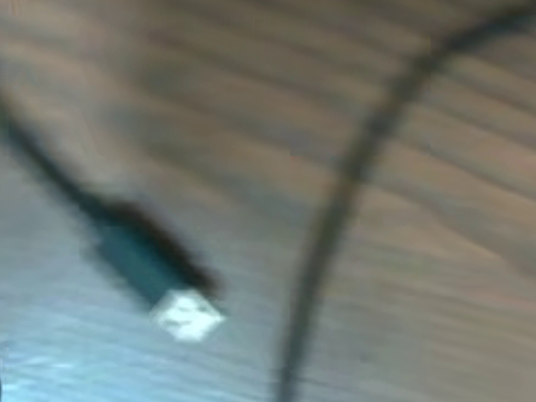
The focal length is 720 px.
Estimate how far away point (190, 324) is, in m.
0.20
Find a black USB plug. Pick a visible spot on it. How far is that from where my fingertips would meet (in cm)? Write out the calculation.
Where the fingertips would meet: at (287, 383), depth ~ 9.5 cm
Black USB plug: at (141, 251), depth ~ 19.8 cm
Ahead = object depth - fingertip depth = 19.8 - 9.5 = 10.3 cm
Right of the fingertips ~ -4.2 cm
Down from the fingertips ~ 0.0 cm
Distance = sqrt(ahead**2 + right**2 + down**2) = sqrt(10.3**2 + (-4.2)**2 + 0.0**2) = 11.1 cm
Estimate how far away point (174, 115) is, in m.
0.21
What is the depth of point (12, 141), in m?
0.20
